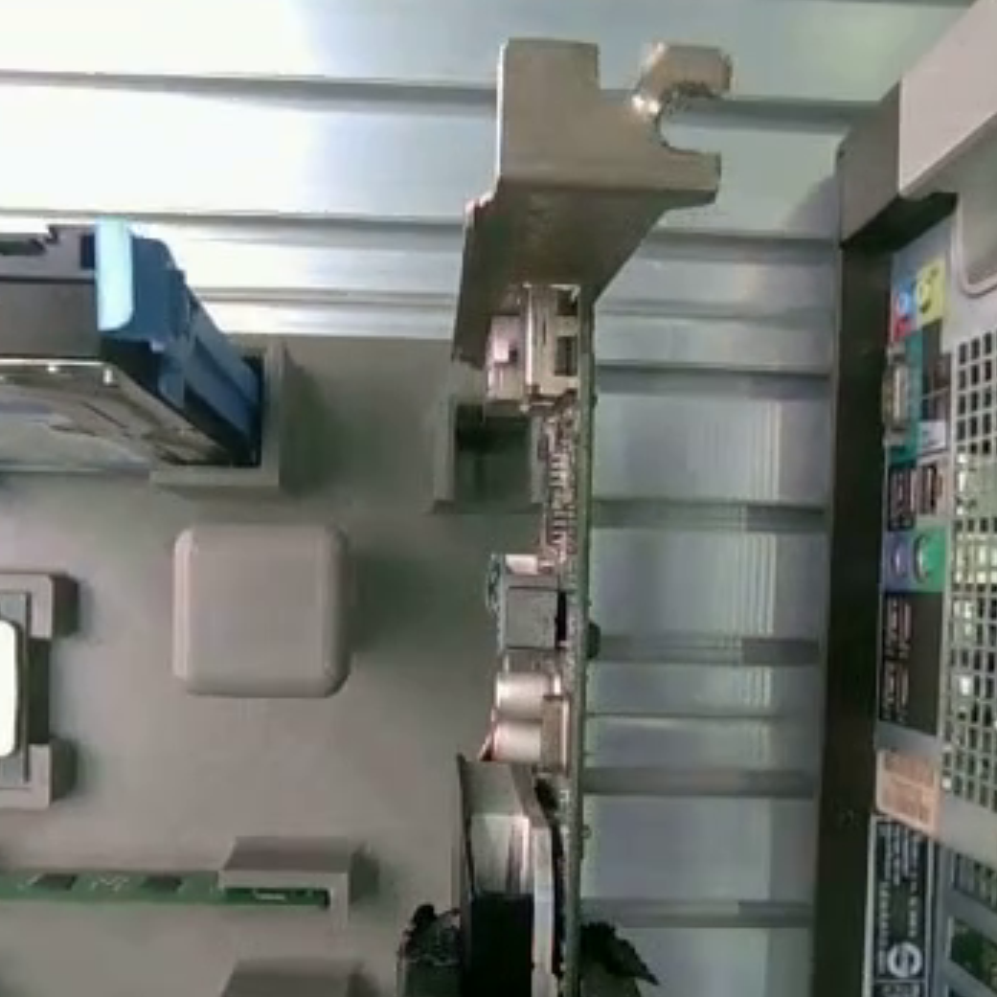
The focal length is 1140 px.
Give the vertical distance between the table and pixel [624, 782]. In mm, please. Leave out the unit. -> 0
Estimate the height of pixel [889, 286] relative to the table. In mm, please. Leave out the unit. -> 18
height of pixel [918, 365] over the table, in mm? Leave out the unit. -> 36
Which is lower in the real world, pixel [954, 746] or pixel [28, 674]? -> pixel [28, 674]
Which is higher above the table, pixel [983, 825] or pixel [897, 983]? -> pixel [983, 825]
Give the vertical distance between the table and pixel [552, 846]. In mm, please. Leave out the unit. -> 196
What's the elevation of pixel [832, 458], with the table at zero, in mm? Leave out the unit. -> 16
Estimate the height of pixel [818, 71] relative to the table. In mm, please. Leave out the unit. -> 0
